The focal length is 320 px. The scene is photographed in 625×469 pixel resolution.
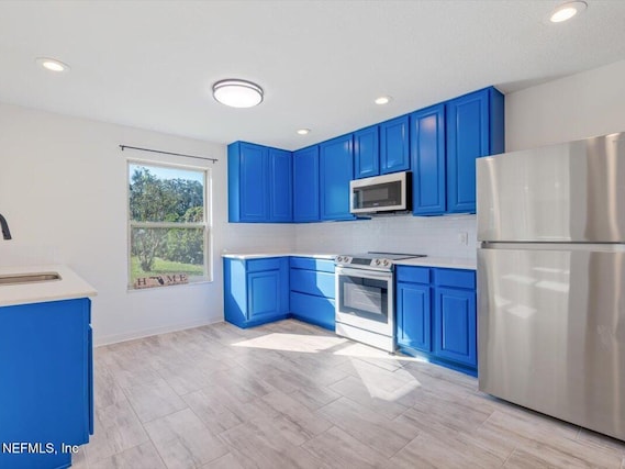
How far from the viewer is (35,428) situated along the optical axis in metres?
1.57

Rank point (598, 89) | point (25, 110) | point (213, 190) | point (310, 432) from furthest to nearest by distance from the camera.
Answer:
point (213, 190) → point (25, 110) → point (598, 89) → point (310, 432)

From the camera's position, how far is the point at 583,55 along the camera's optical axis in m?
2.29

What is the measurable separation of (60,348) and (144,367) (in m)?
1.37

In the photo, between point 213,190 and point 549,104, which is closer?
point 549,104

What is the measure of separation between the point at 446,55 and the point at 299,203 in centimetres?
284

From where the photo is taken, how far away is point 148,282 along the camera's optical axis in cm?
379

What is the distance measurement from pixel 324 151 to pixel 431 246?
1.88 m

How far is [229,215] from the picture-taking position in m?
4.45

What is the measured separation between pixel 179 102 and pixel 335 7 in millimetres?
1828

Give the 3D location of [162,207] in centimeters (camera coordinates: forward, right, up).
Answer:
(391, -186, 34)

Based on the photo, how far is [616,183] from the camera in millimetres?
1772

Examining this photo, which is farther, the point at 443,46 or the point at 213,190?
the point at 213,190

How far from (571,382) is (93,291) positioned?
107 inches

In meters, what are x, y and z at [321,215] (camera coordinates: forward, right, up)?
(4.38, 0.12, 0.26)

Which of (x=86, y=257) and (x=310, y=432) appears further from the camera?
(x=86, y=257)

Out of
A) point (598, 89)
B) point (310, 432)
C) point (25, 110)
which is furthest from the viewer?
point (25, 110)

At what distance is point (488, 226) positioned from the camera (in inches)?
89.4

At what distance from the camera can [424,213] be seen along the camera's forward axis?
127 inches

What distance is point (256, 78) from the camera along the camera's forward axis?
2538mm

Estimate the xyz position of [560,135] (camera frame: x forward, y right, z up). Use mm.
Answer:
(2662, 2051, 817)

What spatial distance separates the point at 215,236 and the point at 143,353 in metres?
1.67

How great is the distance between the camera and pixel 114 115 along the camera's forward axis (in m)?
3.27
